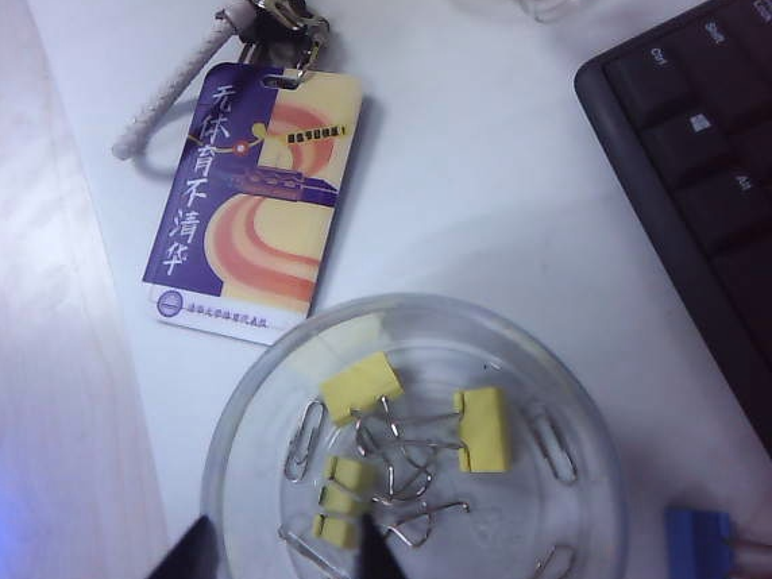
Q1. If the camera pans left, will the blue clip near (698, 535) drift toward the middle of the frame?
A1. no

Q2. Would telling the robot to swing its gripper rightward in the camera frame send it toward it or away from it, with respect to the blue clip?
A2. toward it

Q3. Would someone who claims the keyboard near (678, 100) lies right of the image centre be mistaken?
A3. no

